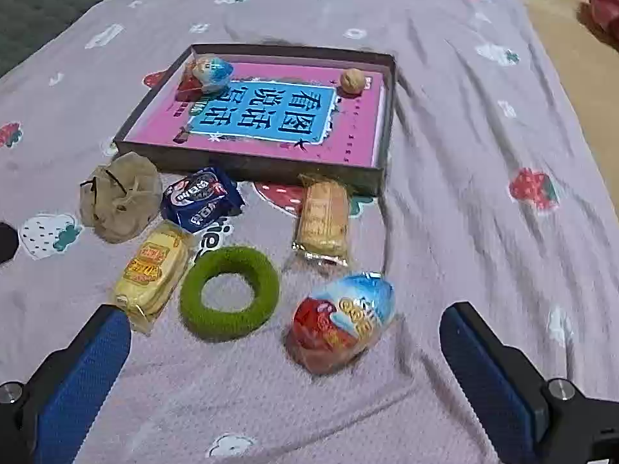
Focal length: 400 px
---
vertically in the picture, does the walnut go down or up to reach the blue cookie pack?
down
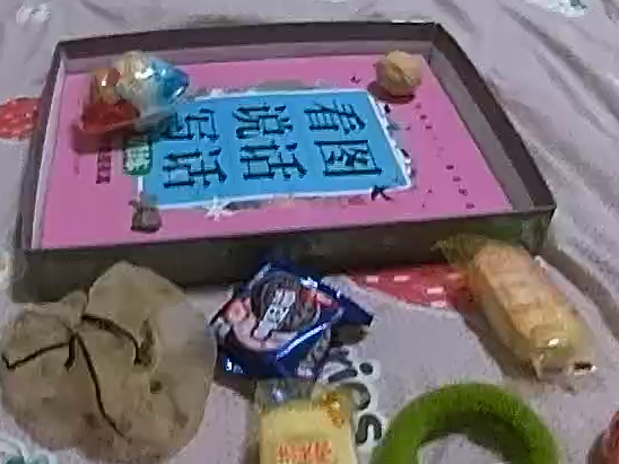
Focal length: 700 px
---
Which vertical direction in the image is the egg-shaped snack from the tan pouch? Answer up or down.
up
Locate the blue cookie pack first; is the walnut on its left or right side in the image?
right
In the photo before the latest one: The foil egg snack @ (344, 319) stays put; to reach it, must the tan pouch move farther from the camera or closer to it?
closer
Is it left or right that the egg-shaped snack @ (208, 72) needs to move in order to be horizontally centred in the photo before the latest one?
right
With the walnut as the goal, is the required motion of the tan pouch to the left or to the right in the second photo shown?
right
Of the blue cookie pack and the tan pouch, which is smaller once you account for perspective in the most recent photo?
blue cookie pack
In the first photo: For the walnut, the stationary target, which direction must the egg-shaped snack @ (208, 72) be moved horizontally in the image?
right
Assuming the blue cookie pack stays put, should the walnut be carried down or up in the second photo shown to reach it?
down
